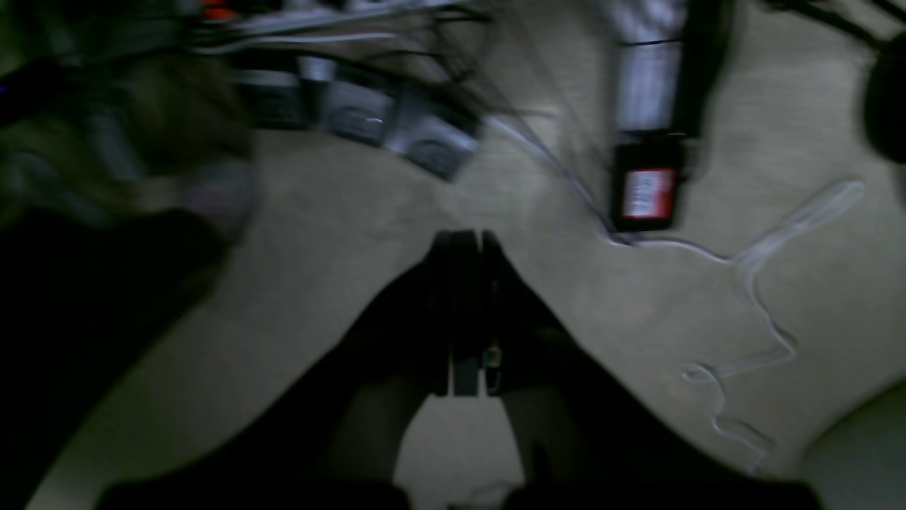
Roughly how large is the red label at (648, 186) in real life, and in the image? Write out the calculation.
Real size ≈ 7.1 cm
Opposite edges: (647, 218), (650, 169)
Size in pixels = √((650 - 647)² + (218 - 169)²) = 49 px
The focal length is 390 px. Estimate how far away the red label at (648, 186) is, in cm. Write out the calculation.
Distance from the camera = focal length × real size / size in pixels = 390 × 7.1 / 49 = 56.5 cm
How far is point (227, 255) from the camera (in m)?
0.80
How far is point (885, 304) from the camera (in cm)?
71.7
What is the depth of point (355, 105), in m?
0.57
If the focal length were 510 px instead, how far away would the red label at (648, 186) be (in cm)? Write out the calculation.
Distance from the camera = focal length × real size / size in pixels = 510 × 7.1 / 49 = 73.9 cm
